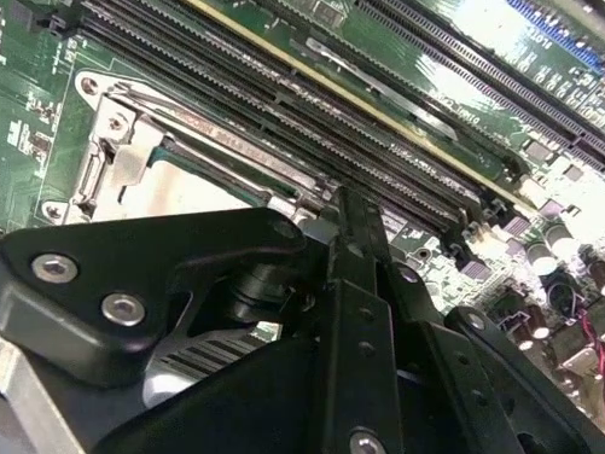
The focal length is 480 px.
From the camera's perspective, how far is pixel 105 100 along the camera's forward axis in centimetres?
15.3

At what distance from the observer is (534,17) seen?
5.01 inches

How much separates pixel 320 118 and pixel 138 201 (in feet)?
0.233

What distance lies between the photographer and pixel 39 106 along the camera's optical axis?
0.163 m

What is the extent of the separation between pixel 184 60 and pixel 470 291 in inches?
5.19

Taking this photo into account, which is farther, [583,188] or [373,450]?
[583,188]

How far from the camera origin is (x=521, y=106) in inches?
5.26

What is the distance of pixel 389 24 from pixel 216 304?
8.5 centimetres

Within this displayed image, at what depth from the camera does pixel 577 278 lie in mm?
174

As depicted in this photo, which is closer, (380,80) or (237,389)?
(237,389)

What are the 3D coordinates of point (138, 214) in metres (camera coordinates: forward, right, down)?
(0.174, -0.059, -0.004)

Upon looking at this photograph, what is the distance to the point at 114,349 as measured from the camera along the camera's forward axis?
0.066 m

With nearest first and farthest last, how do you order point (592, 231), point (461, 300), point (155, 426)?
1. point (155, 426)
2. point (592, 231)
3. point (461, 300)

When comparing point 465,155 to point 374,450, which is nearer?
point 374,450

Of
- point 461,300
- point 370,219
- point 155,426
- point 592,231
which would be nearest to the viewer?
point 155,426

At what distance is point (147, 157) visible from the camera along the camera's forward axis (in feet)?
0.527

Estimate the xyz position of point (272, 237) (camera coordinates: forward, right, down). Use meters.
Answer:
(0.107, -0.007, 0.002)

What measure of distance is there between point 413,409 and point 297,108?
99 millimetres

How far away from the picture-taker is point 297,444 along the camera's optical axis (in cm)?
6.6

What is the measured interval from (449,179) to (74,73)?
125 mm

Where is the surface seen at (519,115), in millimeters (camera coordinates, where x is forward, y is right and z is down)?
(135, 62, -32)

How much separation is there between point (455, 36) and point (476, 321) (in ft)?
0.246

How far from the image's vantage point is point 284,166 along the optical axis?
0.534 feet
